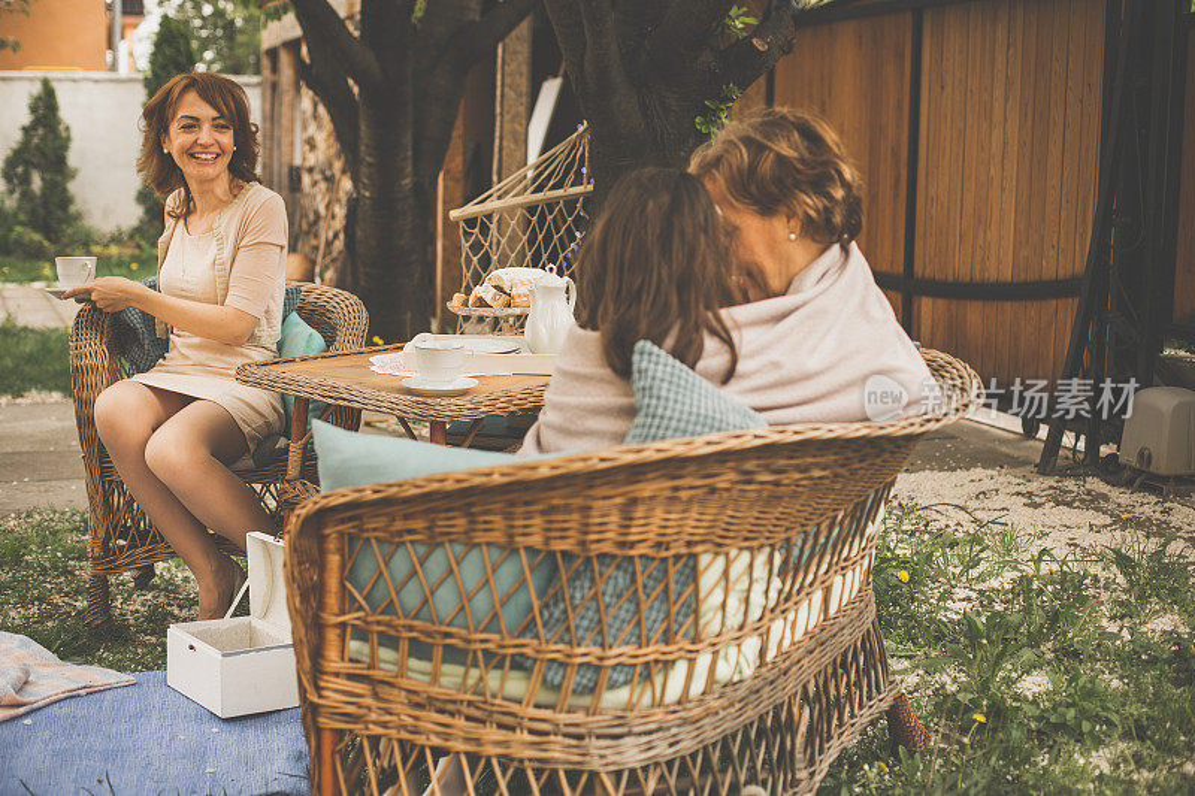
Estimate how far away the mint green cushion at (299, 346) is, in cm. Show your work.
Endpoints: (302, 319), (310, 416)
Physical span: about 25.4 cm
Span in the image = sqrt((310 - 302)^2 + (416 - 319)^2) = 97 px
Focal length: about 1210 px
Distance = focal length * physical span / span in the image = 1210 * 25.4 / 97 = 316.8 cm
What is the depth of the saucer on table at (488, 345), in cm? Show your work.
Endpoints: (462, 343), (523, 343)
Physical span: about 14.4 cm
Span in the image = 523 - 462 = 61 px
Distance = focal length * physical span / span in the image = 1210 * 14.4 / 61 = 285.6 cm
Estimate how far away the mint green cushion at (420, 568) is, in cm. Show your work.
Endpoints: (348, 571), (556, 571)
Physical span: about 26.2 cm
Span in the image = 556 - 348 = 208 px
Distance = focal length * physical span / span in the image = 1210 * 26.2 / 208 = 152.4 cm
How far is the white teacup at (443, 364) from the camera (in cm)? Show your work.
Endpoints: (414, 353), (466, 353)
Physical span: about 10.3 cm
Span in the image = 466 - 414 = 52 px
Distance = focal length * physical span / span in the image = 1210 * 10.3 / 52 = 239.7 cm
